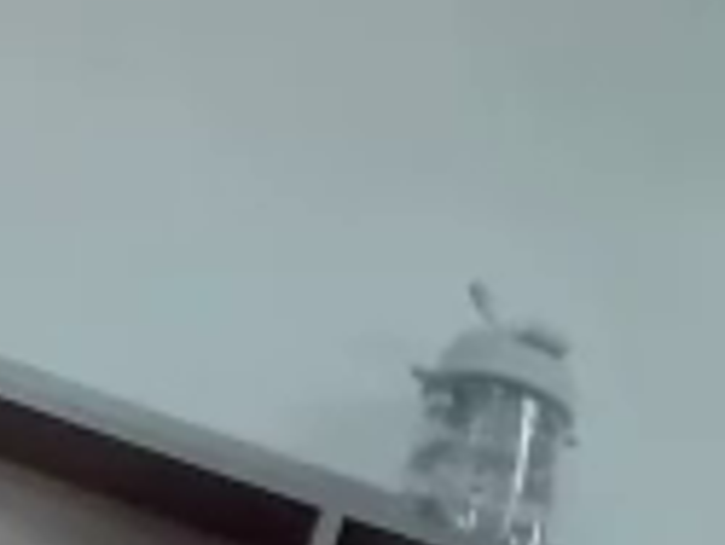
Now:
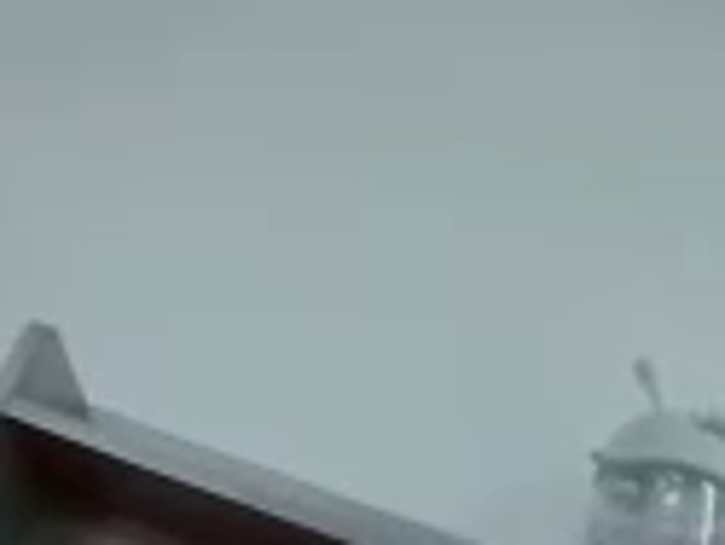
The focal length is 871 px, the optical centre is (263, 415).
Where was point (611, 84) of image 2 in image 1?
[480, 17]
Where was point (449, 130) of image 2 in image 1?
[308, 58]
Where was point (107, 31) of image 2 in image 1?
out of view
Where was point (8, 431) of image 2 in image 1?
out of view
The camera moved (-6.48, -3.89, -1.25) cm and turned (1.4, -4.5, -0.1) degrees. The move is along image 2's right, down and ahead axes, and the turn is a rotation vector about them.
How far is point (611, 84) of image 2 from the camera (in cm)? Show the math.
Same point in image 1: (480, 17)
Lens distortion: too large to triangulate
Depth by eye ≈ 75.1 cm
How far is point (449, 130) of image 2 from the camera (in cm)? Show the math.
Same point in image 1: (308, 58)
Lens distortion: too large to triangulate
Depth by eye ≈ 72.0 cm
